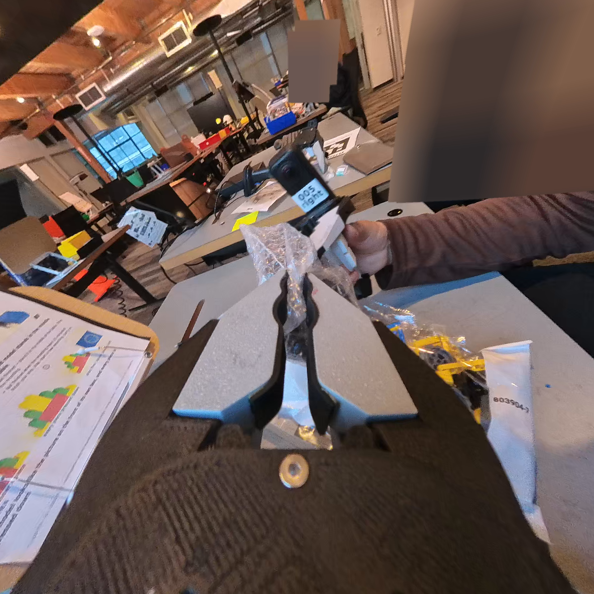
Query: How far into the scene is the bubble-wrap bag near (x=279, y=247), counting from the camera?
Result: About 5.6 in.
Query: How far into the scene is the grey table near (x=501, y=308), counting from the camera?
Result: About 12.5 in.
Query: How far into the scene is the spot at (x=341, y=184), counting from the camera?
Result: About 25.2 in.
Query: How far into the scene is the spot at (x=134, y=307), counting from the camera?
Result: About 103.0 in.
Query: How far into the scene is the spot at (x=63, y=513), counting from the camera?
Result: About 10.6 in.
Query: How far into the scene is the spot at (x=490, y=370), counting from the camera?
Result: About 9.3 in.
